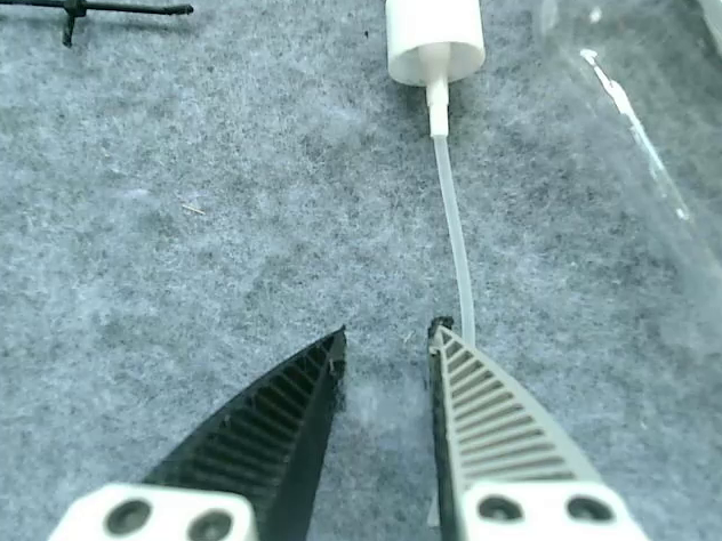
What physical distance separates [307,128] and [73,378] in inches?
3.67

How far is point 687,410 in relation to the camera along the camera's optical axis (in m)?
0.12

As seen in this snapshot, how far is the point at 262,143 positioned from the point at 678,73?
4.12 inches

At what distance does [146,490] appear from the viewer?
0.08m

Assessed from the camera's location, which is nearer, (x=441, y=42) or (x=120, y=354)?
(x=441, y=42)

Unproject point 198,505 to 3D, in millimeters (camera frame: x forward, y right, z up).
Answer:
(74, -23, -33)

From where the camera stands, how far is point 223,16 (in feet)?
0.46

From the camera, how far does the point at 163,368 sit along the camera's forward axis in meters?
0.14

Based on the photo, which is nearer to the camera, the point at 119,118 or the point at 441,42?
the point at 441,42

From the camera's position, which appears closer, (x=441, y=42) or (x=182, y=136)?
(x=441, y=42)

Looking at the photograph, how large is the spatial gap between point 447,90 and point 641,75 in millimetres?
48

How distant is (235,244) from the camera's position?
137 millimetres

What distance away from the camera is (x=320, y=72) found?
13.7cm

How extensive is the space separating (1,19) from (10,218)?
6.0 centimetres

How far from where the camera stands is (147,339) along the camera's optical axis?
0.14 metres

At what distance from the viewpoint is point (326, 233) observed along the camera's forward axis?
0.13 metres

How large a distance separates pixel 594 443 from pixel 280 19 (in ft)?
0.44

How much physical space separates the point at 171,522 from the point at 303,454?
1.19 inches

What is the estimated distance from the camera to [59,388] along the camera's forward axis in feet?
0.47

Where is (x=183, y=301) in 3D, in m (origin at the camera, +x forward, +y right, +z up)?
(0.138, -0.048, -0.008)

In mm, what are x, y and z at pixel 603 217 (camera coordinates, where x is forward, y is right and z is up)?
(126, 59, 13)
